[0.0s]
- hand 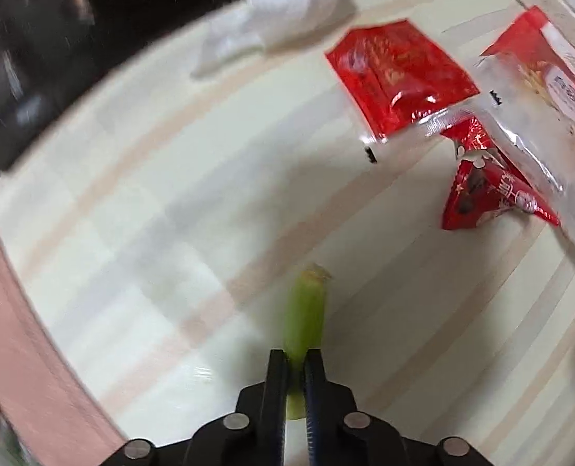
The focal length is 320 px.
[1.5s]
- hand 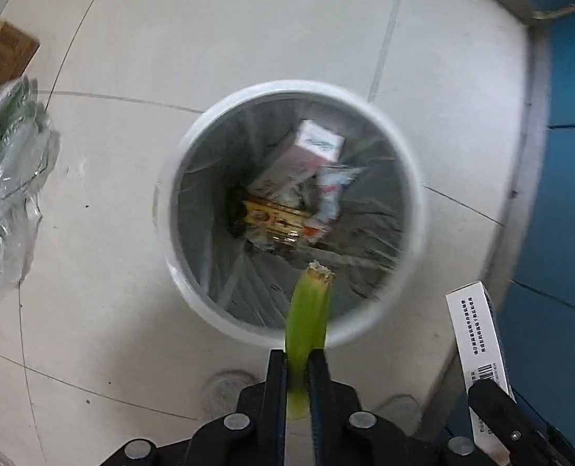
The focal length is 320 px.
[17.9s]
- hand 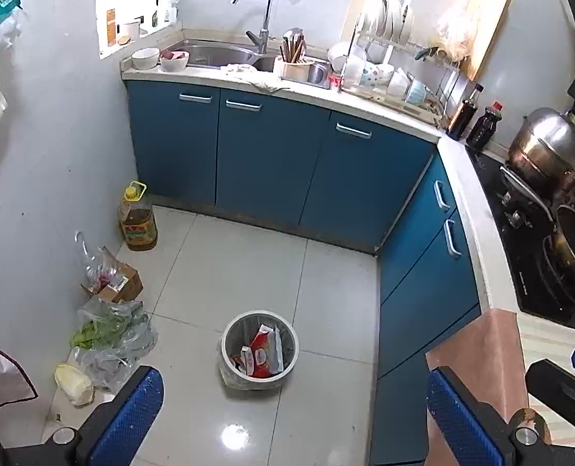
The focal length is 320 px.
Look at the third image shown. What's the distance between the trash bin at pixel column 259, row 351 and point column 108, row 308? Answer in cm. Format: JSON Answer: {"answer_cm": 60.7}
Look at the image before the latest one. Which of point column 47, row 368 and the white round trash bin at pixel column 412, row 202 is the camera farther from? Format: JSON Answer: {"answer": "point column 47, row 368"}
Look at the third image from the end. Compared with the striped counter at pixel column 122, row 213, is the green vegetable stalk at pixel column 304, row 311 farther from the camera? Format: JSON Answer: {"answer": false}
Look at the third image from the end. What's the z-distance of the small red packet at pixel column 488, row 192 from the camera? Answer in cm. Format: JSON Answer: {"answer_cm": 12.6}
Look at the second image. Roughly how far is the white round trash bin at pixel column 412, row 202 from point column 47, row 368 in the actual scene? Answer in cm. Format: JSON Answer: {"answer_cm": 76.4}
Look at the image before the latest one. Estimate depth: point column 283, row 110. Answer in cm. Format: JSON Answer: {"answer_cm": 30.4}
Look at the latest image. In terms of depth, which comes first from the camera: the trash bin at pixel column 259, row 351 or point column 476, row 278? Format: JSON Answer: {"answer": "point column 476, row 278"}
